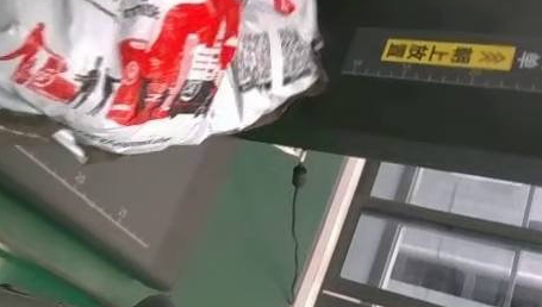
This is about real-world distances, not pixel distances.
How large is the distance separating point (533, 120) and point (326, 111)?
0.150 metres

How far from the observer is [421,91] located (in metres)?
0.420

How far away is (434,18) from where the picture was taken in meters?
0.461

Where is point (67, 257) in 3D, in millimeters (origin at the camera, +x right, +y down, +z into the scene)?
(-150, 76, 363)

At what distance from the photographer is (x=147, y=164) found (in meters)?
0.379

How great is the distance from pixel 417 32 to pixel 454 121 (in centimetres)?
10.1

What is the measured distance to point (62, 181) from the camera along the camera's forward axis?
30.7 centimetres

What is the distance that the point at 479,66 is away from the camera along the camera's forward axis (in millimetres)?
417

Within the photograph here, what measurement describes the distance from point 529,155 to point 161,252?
281mm

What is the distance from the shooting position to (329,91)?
446 millimetres

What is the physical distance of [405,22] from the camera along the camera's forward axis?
18.37 inches

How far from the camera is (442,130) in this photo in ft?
1.293

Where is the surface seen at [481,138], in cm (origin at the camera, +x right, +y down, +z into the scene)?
(15.0, -1.0, 38.0)

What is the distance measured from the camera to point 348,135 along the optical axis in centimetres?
42.2

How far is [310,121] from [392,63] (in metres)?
0.083

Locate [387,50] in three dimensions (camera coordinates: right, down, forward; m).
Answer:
(0.098, -0.086, 0.454)
